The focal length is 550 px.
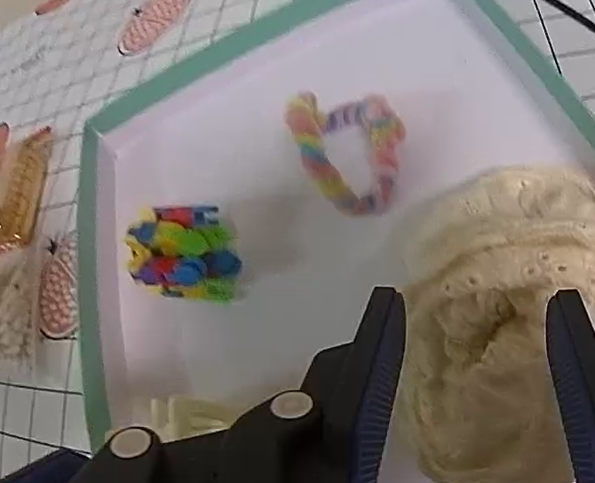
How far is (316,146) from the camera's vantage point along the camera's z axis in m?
0.202

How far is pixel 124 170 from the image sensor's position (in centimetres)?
31.4

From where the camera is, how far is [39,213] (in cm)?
34.3

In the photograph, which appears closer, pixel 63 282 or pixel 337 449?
pixel 337 449

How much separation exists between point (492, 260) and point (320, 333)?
0.091 metres

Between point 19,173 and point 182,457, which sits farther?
point 19,173

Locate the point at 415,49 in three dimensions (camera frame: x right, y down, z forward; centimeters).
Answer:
(5.7, -9.7, 26.0)

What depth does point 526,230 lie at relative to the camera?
0.452ft

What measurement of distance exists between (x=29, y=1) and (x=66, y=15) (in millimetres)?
153

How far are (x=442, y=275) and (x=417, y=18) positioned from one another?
178mm

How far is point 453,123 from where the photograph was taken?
22.9 cm

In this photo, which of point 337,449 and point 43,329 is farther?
point 43,329

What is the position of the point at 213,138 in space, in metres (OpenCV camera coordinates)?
(-0.047, -0.054, 0.291)

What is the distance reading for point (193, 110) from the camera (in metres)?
0.310

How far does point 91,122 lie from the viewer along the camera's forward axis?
305mm

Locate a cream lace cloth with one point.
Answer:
[505,334]

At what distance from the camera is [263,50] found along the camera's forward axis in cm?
29.3

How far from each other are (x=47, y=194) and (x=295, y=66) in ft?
0.633
